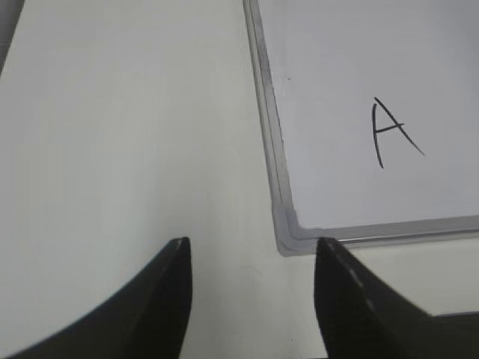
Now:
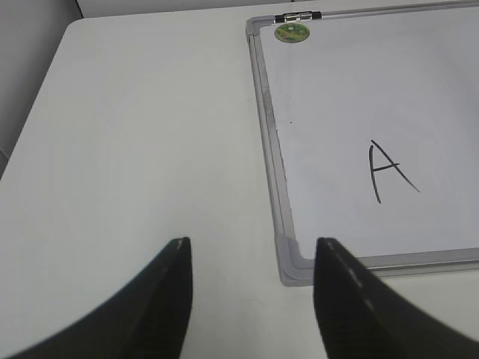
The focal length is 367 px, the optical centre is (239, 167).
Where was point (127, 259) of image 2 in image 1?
[119, 231]
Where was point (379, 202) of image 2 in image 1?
[382, 167]
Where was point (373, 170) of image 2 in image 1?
[375, 131]
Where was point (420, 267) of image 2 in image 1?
[421, 235]
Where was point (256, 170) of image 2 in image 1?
[251, 134]
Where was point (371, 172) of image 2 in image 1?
[374, 133]
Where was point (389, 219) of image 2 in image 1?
[391, 185]
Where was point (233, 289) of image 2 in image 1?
[230, 260]
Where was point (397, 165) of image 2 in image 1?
[402, 126]
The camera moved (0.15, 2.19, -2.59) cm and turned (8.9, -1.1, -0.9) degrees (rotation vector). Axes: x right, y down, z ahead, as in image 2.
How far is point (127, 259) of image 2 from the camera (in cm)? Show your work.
In image 1: (119, 231)
Lens distortion: small
Without the rotation = (119, 231) rotated by (-8.9, 1.1, 0.9) degrees = (121, 289)
Disparity in y = 289 - 259 = 30 px
Pixels from centre = 289 - 167 = 122 px
Depth = (focal length * move down - pixels from centre * move ahead) / disparity = (367 * 2.19 - 122 * (-2.59)) / 30 = (803.73 - (-315.98)) / 30 = 1119.71 / 30 = 37.3 cm
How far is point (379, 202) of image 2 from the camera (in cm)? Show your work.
In image 1: (382, 167)
Lens distortion: small
Without the rotation = (382, 167) rotated by (-8.9, 1.1, 0.9) degrees = (392, 227)
Disparity in y = 227 - 202 = 25 px
Pixels from centre = 227 - 167 = 60 px
Depth = (focal length * move down - pixels from centre * move ahead) / disparity = (367 * 2.19 - 60 * (-2.59)) / 25 = (803.73 - (-155.4)) / 25 = 959.13 / 25 = 38.4 cm
